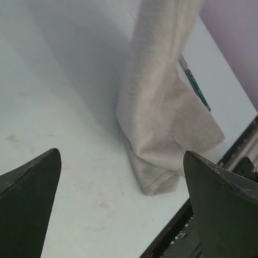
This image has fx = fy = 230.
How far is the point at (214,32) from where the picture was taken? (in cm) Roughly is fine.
70
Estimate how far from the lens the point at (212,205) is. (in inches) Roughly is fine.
4
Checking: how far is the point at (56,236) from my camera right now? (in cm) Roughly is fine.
32
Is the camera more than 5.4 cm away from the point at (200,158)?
Yes.
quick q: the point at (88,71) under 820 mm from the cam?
Yes.
